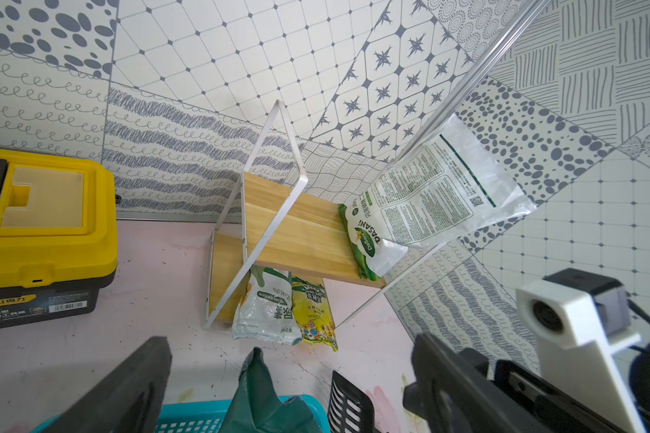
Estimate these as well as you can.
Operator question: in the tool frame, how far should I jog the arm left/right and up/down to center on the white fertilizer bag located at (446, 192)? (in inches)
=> 9.9 in to the right, then 3.4 in down
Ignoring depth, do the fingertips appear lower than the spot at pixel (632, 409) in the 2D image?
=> no
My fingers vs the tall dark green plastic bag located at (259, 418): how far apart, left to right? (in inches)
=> 0.8 in to the left
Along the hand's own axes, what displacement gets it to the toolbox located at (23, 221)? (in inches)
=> 11.8 in to the left, then 2.3 in down, then 7.4 in forward
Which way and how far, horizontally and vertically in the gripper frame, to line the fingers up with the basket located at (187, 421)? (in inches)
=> 5.0 in to the left, then 10.9 in down
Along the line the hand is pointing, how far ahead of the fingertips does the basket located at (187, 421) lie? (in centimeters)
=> 10.7 cm
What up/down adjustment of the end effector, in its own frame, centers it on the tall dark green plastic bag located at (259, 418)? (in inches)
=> 4.2 in down
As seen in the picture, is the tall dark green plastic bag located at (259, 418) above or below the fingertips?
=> below
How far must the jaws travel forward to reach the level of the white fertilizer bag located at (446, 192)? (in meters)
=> 0.319 m
